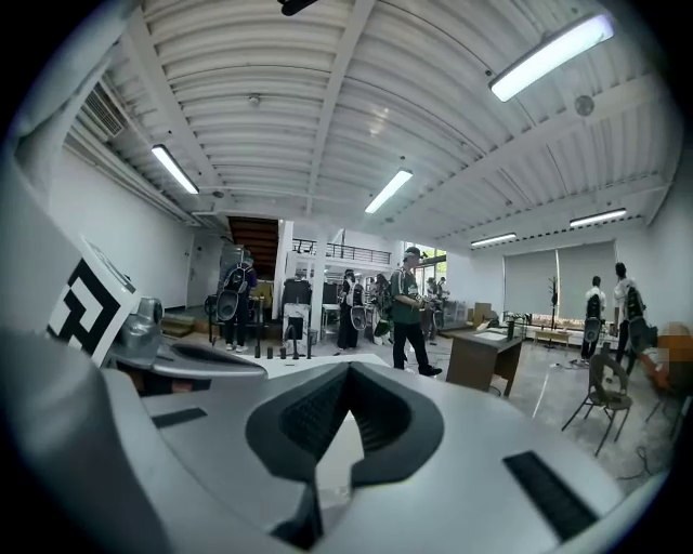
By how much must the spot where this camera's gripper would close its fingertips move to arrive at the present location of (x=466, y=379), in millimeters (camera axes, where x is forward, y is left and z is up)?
(1072, -1039, -841)

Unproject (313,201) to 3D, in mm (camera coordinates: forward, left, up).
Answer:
(2948, 752, 1536)

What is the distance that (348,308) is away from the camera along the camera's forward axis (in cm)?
298.0

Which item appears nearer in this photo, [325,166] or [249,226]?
[325,166]

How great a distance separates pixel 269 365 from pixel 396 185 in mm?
2341

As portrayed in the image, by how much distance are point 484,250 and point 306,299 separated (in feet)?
17.228

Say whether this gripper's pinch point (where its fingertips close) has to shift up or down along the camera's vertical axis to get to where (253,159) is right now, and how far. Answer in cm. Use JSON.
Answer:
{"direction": "up", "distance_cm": 174.0}

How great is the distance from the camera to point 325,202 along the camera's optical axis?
2.999 m

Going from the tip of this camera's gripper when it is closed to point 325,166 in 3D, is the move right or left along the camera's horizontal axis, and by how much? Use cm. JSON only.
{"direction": "left", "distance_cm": 37.2}

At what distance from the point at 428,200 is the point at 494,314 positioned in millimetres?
3885

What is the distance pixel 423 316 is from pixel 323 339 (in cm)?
251.7

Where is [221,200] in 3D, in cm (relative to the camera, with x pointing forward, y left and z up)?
(262.8, 267.5, 164.4)

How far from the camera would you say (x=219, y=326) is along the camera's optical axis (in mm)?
2738

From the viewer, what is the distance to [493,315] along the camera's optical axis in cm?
381.9

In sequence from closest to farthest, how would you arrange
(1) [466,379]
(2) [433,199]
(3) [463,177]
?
(1) [466,379]
(3) [463,177]
(2) [433,199]

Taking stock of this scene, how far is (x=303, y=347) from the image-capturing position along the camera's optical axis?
106.87 inches

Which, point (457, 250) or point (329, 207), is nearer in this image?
point (329, 207)

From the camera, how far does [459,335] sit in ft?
4.452

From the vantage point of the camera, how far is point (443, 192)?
6.968ft

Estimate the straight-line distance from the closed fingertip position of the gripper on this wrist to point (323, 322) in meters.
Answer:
3.520

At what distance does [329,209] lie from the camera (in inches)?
127.58

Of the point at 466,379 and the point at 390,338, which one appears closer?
the point at 466,379

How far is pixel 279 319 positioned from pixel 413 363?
2730 mm

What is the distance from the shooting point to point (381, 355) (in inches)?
105.99

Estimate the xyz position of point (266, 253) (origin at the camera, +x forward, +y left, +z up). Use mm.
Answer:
(4187, 2354, 751)

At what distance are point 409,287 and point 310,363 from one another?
4.631 ft

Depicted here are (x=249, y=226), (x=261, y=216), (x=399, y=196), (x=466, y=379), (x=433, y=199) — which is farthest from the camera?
(x=249, y=226)
